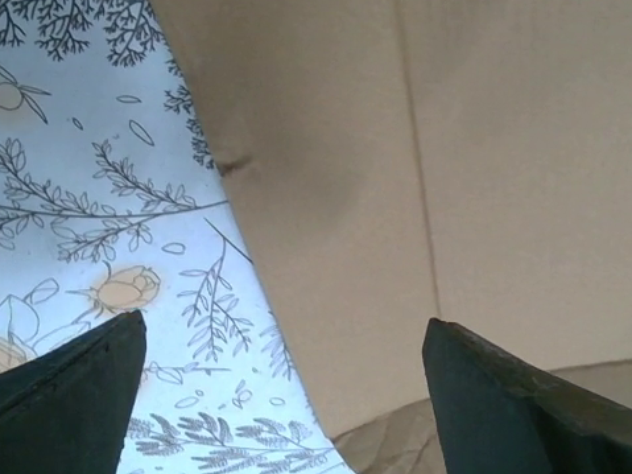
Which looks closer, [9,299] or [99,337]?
[99,337]

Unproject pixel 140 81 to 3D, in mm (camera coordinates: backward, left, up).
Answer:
(-144, 45, 40)

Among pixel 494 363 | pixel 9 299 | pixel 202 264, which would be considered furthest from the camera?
pixel 202 264

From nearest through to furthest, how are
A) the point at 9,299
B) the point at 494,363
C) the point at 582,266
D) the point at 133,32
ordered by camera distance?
the point at 494,363
the point at 133,32
the point at 9,299
the point at 582,266

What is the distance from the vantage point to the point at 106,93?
142mm

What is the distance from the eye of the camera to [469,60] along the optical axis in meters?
0.164

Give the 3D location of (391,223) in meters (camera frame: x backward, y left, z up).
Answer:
(-0.198, -0.026, 0.004)

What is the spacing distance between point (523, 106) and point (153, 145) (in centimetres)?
10.7

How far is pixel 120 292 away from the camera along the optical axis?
0.569ft

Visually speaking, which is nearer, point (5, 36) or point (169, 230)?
point (5, 36)

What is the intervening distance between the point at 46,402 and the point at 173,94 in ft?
0.289

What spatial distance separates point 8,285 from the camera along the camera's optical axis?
6.18 inches

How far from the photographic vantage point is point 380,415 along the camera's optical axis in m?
0.259

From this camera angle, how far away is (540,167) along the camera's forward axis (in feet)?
0.604

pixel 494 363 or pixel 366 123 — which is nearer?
pixel 494 363

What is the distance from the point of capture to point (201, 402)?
0.214 m

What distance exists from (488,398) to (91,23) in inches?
4.69

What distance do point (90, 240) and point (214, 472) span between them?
0.131 meters

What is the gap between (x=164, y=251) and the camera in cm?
17.3

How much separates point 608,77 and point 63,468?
0.170 m

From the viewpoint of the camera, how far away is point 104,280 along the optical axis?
16.9 cm

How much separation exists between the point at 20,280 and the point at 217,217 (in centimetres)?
6.0

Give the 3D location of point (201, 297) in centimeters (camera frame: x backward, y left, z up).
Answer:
(-18.8, 3.9, -2.0)
